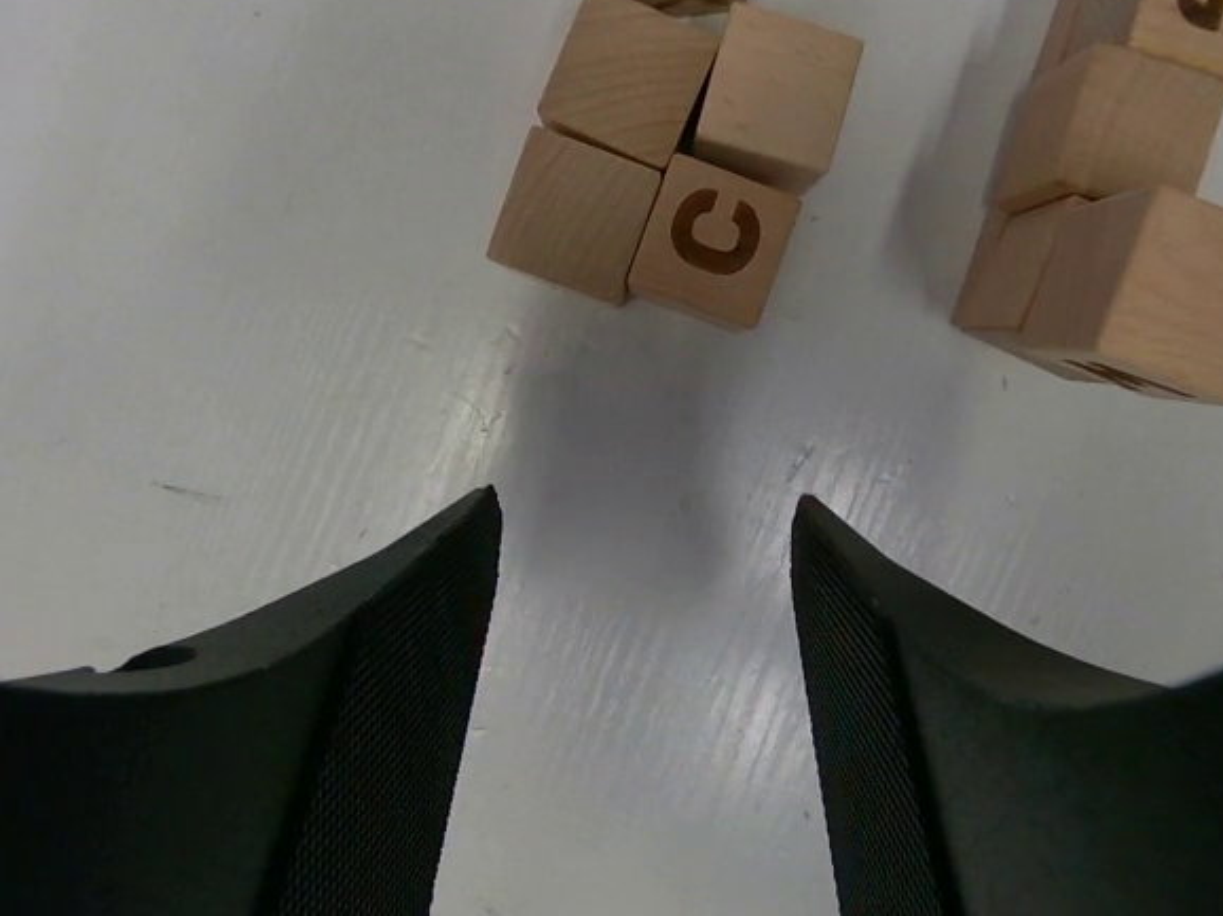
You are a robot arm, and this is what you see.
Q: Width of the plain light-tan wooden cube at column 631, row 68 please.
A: 3.1 cm.
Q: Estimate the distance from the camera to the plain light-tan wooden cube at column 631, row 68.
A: 17.4 cm.
